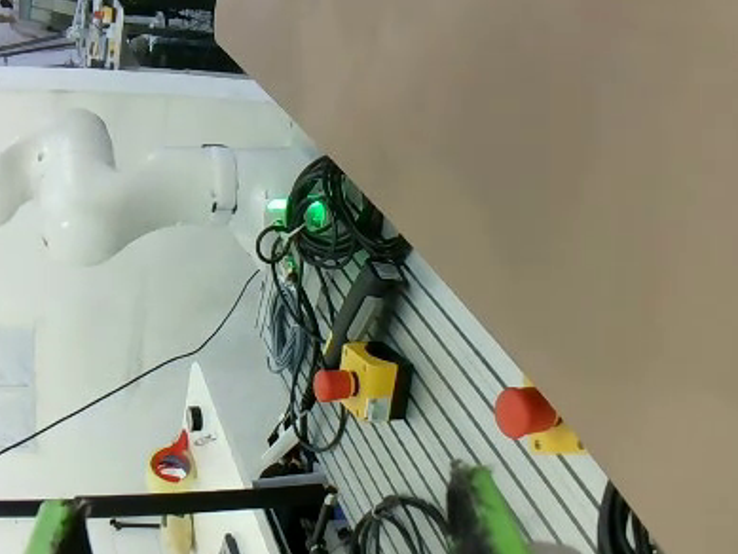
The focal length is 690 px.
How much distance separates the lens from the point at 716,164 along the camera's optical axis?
1.090 ft

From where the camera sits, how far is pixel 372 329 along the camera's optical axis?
2.810 ft

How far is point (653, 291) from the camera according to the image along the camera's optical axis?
38.2 cm

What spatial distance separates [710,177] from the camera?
0.34 m

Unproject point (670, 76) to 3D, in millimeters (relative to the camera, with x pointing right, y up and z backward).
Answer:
(175, 114, -360)

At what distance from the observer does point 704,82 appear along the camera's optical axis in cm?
33.5

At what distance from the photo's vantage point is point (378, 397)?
2.595ft

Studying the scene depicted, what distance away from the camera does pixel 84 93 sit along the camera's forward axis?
3.416 ft

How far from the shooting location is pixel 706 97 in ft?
1.10

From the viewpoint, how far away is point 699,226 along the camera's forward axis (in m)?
0.35
